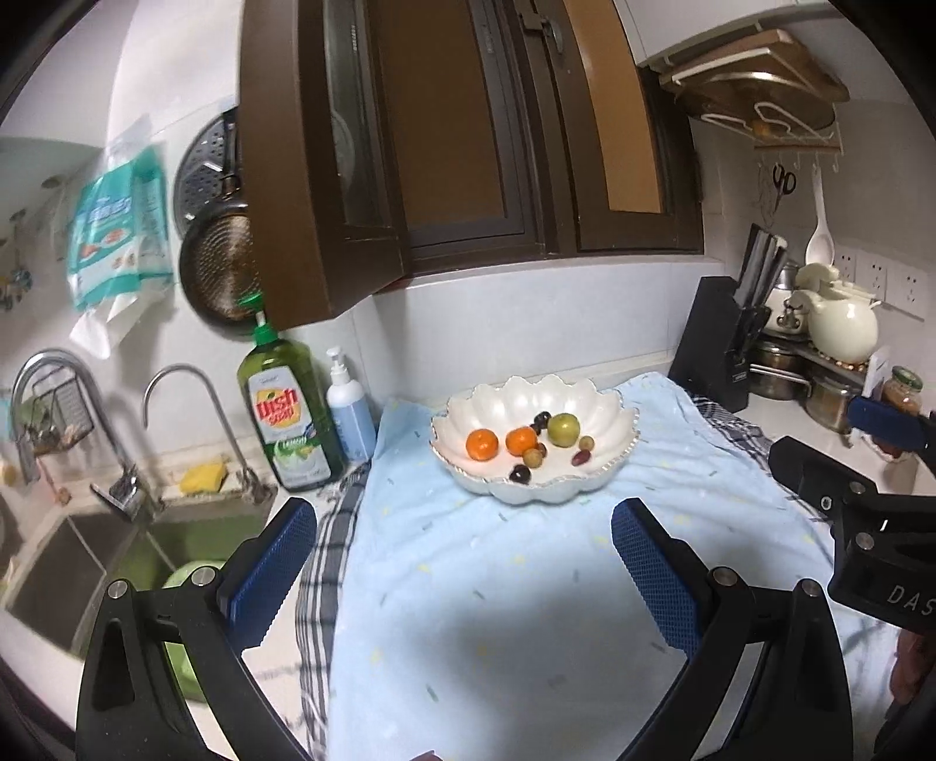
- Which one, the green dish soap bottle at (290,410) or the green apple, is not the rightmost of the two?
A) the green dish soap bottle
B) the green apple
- A) the green dish soap bottle
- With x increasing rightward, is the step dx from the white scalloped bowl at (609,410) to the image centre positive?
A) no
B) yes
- A) no
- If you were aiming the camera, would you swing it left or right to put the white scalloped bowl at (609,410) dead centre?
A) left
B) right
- B) right
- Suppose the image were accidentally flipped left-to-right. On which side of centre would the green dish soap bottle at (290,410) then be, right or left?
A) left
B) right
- B) right
